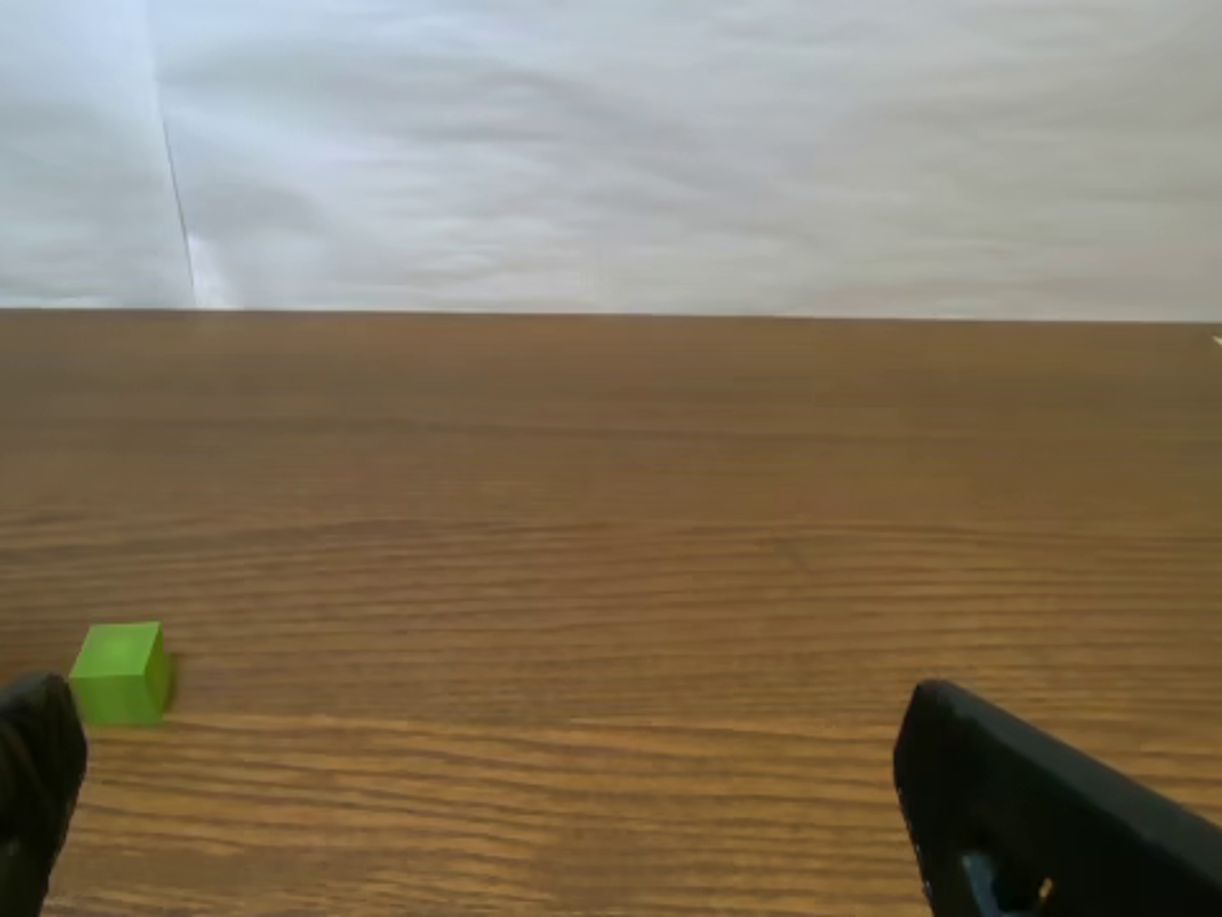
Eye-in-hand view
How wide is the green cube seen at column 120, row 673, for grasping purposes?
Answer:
Maybe 1.4 inches.
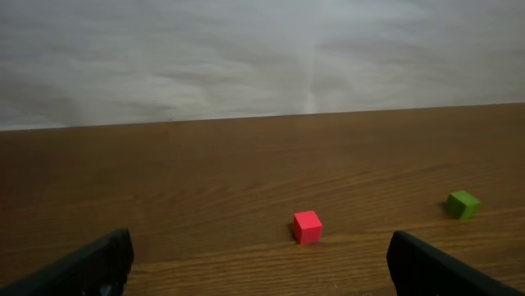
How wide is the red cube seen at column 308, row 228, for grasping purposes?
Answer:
Maybe 1.3 inches.
